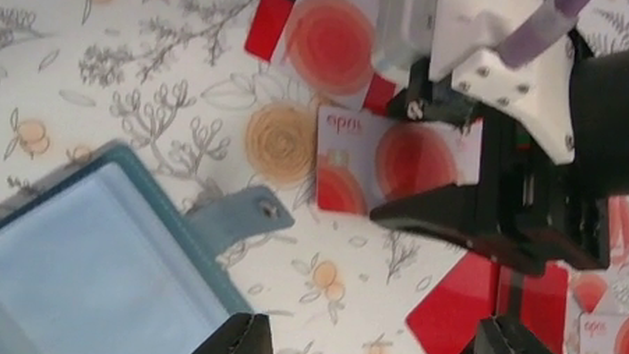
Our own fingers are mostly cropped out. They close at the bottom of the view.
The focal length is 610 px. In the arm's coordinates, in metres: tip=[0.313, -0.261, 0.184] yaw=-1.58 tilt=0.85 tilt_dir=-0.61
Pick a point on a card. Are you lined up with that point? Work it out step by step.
Card: at (389, 160)
Going straight down, the gripper lands at: (148, 303)
Offset right in the picture: about 0.121 m
Offset up in the picture: about 0.068 m
Picture right, in the arm's axes = (cos(yaw), sin(yaw)) = (cos(-1.58), sin(-1.58)) = (-0.009, -1.000)
Picture up, in the arm's axes = (-sin(yaw), cos(yaw)) = (1.000, -0.009)
Move = offset right * picture right + offset up * picture up = 0.121 * (-0.009, -1.000) + 0.068 * (1.000, -0.009) = (0.067, -0.122) m
New position = tip + move = (0.313, -0.261) + (0.067, -0.122) = (0.380, -0.383) m
Length of the move = sqrt(0.067^2 + (-0.122)^2) = 0.139 m
Lined up (within 0.02 m)? 0.139 >= 0.02, so no
